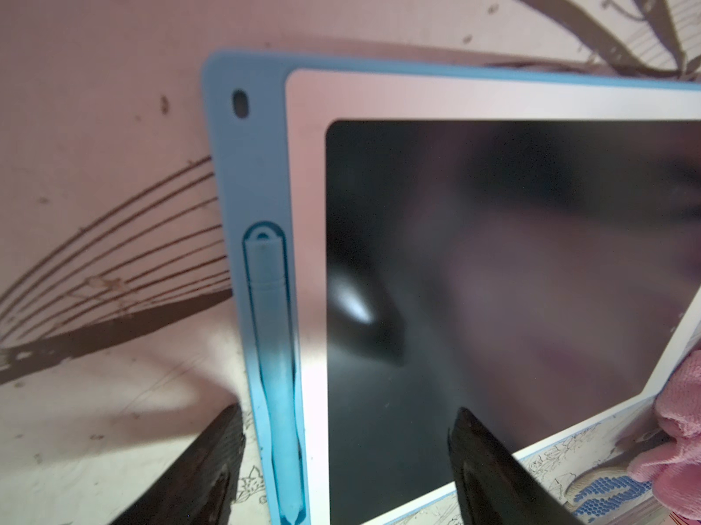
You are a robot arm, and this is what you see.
I want to know how far the spot at pixel (278, 44) is from the camera. Report lengths in inches.
approx. 2.2 inches
Please report the distance between the lens and the spot at pixel (274, 133). Report lengths in inches.
approx. 2.4 inches
Could you tell me how far apart the spot at pixel (186, 292) and the spot at pixel (45, 297) really are, in inches?
approx. 1.0 inches
